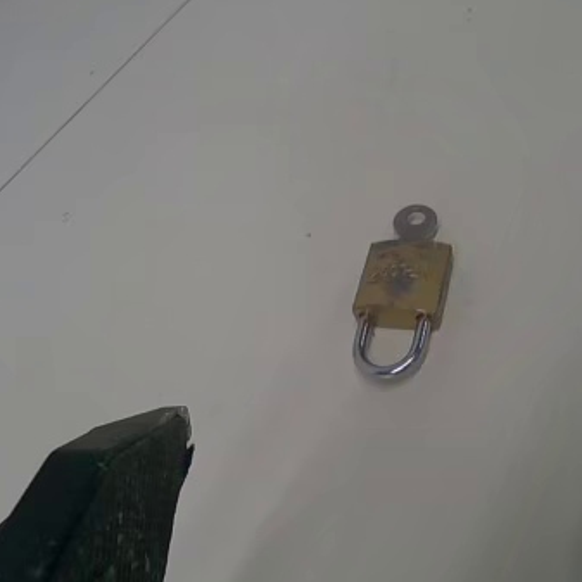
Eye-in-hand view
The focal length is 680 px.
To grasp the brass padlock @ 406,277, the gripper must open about 1 in.
